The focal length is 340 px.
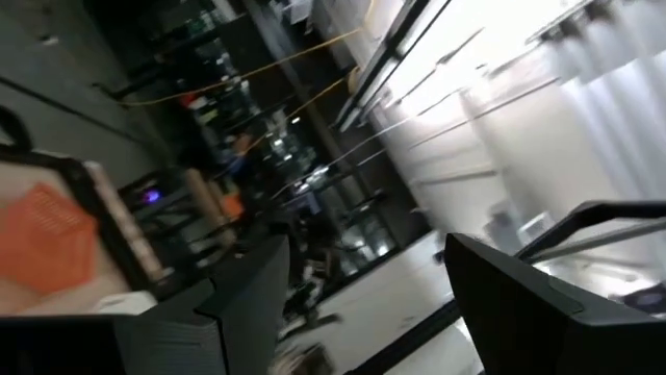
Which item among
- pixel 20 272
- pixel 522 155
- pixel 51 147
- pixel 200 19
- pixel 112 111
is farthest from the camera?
pixel 200 19

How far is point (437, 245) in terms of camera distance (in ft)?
14.967

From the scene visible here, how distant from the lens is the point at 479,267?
84mm

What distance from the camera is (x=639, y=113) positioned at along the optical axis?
155.6cm

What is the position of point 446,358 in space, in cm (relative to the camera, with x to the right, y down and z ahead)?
(129.3, 196.4, 391.5)

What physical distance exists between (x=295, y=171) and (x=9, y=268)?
3.850 meters

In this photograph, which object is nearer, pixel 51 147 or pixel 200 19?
pixel 51 147

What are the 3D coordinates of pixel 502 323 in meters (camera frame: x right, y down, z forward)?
(0.037, 0.030, 0.075)

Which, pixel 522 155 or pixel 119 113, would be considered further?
pixel 119 113

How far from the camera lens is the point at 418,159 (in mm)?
4445

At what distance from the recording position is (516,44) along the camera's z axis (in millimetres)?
2125

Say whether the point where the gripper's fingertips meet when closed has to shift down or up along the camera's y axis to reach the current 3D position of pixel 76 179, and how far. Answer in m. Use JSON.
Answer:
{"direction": "up", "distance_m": 0.042}

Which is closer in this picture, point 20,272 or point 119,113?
point 20,272

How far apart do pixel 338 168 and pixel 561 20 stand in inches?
121.20

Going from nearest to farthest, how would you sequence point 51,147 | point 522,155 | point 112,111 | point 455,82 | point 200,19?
point 51,147 < point 522,155 < point 455,82 < point 112,111 < point 200,19

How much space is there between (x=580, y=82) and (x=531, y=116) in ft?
2.498

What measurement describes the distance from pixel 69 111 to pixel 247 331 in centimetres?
344.7

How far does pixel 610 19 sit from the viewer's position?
1.479 metres

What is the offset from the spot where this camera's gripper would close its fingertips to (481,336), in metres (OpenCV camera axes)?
(0.026, 0.018, -0.026)

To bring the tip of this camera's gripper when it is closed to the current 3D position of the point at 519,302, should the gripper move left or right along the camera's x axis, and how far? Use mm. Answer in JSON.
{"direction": "right", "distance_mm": 27}

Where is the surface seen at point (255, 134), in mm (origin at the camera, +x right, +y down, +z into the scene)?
(-993, -686, 4134)

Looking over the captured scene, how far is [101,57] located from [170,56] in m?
1.002

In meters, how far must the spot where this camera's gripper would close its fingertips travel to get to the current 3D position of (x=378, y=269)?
4.457

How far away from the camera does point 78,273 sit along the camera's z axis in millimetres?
488

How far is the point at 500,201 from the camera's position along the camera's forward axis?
11.440 feet

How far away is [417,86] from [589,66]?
2.084 meters

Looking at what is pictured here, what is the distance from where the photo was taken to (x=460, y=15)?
249.4 centimetres
